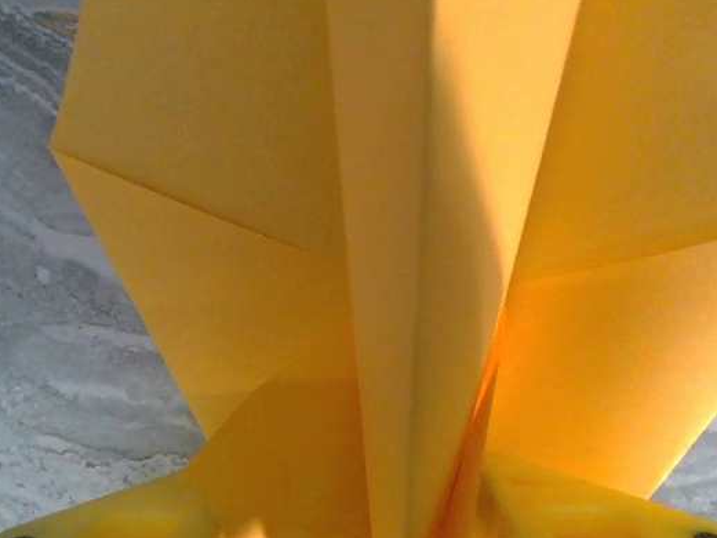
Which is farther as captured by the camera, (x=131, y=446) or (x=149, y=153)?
(x=131, y=446)

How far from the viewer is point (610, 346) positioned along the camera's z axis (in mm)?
77

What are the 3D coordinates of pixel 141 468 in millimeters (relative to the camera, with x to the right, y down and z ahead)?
(-38, 35, 94)

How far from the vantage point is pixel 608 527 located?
0.069 meters

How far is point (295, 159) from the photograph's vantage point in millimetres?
71

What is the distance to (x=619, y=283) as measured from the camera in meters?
0.075

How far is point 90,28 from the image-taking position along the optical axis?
69 mm

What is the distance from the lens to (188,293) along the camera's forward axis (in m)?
0.078

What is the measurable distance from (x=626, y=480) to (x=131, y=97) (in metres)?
0.092

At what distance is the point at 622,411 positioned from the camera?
0.080m

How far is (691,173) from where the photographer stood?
7.1cm

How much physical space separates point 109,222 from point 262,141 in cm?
2.5

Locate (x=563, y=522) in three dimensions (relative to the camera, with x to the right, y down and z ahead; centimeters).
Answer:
(2.6, 3.3, 6.9)

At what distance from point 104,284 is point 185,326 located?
19 millimetres

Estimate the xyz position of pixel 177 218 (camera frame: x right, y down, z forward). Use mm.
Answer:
(-25, -7, 74)

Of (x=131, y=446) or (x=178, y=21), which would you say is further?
(x=131, y=446)

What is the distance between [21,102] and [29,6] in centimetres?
1.4

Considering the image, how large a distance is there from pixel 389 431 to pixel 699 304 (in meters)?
0.047

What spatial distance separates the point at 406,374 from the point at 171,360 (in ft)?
0.139

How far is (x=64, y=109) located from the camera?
72 mm

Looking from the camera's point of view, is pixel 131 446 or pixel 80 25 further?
pixel 131 446
